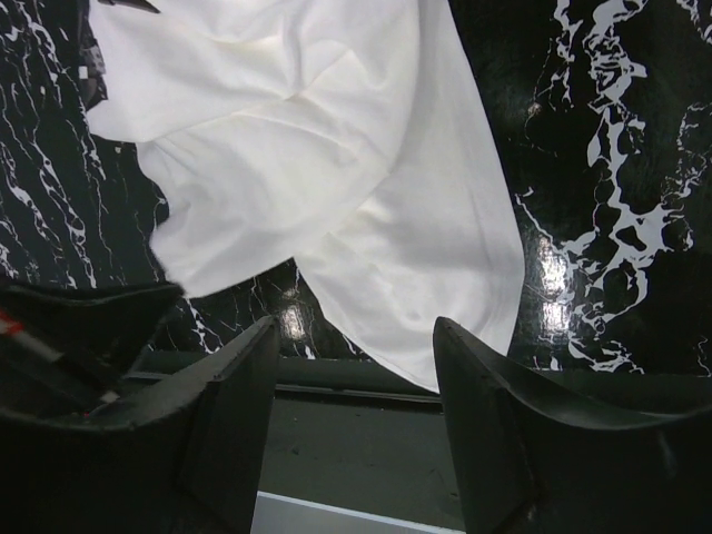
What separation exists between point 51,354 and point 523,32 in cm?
32.7

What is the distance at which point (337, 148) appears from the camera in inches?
10.68

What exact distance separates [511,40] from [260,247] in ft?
0.68

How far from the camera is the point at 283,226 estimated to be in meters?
0.30

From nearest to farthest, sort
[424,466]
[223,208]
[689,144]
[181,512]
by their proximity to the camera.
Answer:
1. [181,512]
2. [689,144]
3. [223,208]
4. [424,466]

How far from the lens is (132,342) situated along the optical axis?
1.006 feet

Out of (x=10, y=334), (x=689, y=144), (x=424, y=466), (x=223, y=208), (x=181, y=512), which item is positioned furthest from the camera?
(x=424, y=466)

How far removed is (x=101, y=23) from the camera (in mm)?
257

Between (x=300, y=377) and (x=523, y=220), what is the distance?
0.754 ft

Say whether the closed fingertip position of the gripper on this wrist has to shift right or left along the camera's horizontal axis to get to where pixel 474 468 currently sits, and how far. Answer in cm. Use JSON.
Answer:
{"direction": "right", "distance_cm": 2.8}

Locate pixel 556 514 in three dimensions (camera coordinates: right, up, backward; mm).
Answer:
(29, -36, -65)

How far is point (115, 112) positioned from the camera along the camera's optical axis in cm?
27.5

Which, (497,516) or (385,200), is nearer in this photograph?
(497,516)

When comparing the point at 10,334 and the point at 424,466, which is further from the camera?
the point at 424,466

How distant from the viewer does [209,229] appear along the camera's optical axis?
1.066 ft

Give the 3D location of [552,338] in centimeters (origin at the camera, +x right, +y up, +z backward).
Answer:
(12.6, -4.4, -28.5)

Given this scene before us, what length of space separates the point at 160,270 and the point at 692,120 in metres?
0.41

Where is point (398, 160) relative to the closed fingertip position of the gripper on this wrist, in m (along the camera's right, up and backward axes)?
(0.025, 0.087, -0.115)

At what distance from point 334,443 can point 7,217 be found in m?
0.42

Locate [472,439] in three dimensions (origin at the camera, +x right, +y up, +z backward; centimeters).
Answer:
(2.7, -4.0, -10.3)

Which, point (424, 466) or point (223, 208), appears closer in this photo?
point (223, 208)

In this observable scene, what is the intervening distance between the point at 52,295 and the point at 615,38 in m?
0.35

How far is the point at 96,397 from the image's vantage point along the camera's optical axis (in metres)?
0.28

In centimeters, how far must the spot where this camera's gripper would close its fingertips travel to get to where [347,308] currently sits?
16.2

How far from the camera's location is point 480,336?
283 millimetres

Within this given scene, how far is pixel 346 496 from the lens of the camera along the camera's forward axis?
0.41 m

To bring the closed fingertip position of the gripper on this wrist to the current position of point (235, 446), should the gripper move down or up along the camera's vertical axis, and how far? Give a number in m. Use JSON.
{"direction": "down", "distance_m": 0.021}
